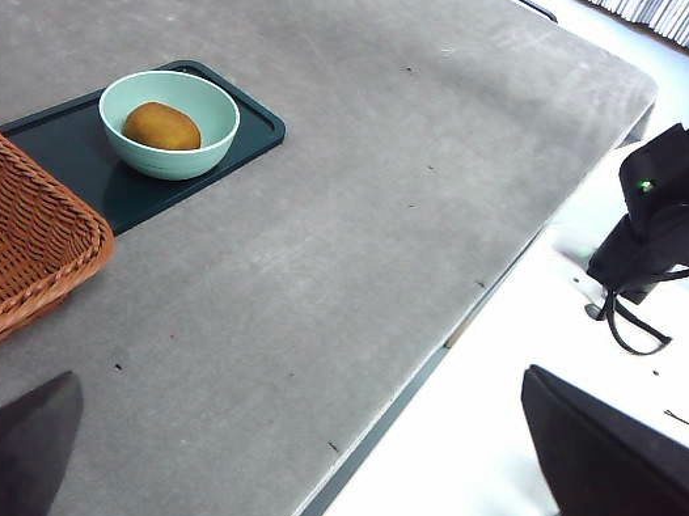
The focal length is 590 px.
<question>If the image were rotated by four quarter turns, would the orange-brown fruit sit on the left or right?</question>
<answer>left</answer>
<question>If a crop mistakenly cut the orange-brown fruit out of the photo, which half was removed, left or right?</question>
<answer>left</answer>
